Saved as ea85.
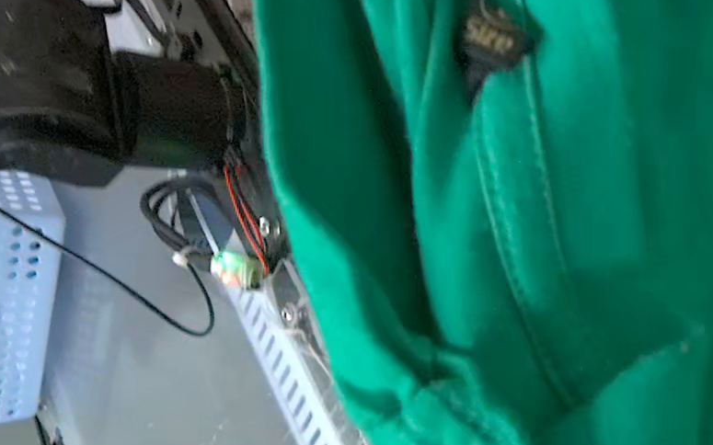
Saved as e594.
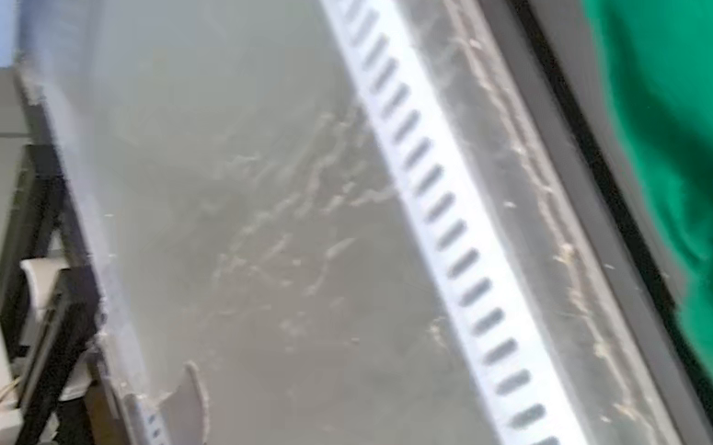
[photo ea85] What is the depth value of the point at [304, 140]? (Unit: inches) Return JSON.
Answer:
{"value_in": 4.2}
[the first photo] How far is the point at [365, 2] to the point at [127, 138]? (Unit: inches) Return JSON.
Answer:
{"value_in": 11.8}
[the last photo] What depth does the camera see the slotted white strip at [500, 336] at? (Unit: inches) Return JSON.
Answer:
{"value_in": 8.2}
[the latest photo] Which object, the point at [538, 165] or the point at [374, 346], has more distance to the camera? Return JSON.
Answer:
{"value": "point at [374, 346]"}
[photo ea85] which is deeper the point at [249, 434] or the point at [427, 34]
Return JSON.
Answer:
{"value": "point at [249, 434]"}
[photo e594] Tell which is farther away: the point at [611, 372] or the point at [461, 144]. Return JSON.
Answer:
{"value": "point at [461, 144]"}
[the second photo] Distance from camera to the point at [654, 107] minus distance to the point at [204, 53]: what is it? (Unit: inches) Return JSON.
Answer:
{"value_in": -9.5}
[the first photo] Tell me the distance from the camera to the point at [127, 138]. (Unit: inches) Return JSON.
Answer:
{"value_in": 15.2}
